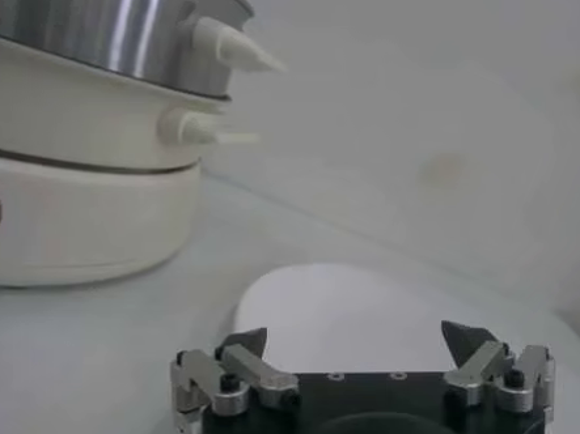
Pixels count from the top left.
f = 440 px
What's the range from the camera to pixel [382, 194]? About 65.9cm.
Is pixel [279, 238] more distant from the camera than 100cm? No.
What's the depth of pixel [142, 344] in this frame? About 28.5cm.
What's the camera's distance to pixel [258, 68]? About 31.5cm.
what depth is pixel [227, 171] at About 70.9cm.
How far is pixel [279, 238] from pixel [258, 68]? About 27.3cm.
